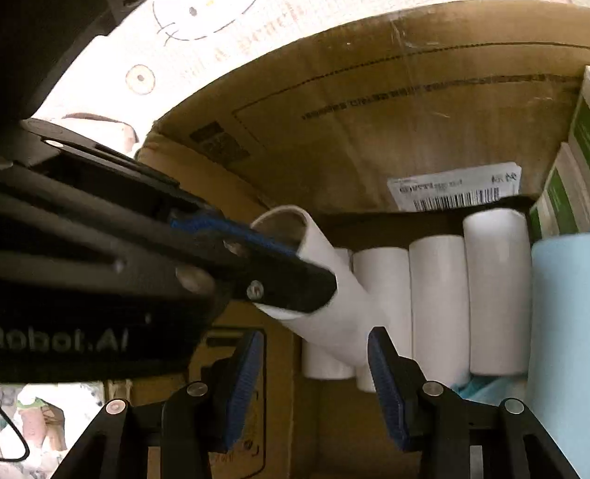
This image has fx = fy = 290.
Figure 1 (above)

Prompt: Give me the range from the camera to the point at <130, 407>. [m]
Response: 0.062 metres

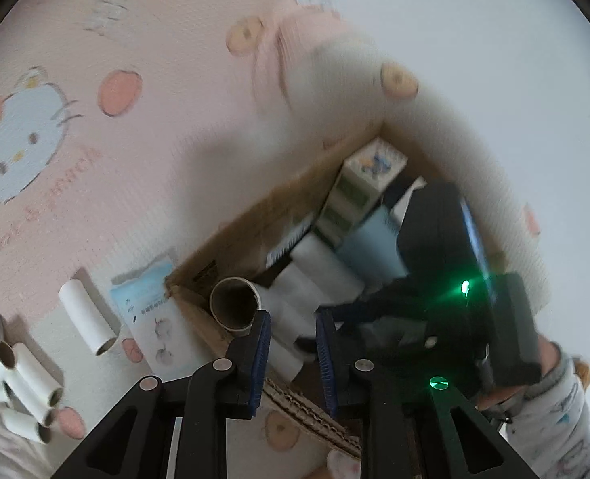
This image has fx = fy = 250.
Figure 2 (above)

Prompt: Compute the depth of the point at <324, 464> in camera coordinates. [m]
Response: 0.248 metres

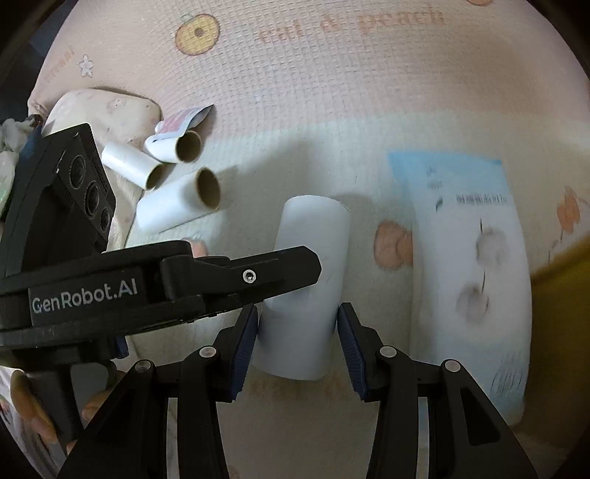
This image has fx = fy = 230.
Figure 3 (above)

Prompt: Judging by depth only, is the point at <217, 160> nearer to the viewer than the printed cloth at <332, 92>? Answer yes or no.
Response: No

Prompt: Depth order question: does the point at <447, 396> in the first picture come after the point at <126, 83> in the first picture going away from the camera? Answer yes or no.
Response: No

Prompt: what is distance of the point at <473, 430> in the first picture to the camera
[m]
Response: 0.054 metres

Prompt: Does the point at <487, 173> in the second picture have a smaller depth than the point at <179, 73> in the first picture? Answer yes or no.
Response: Yes

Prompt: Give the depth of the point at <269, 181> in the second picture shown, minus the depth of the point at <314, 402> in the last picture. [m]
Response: 0.245 metres

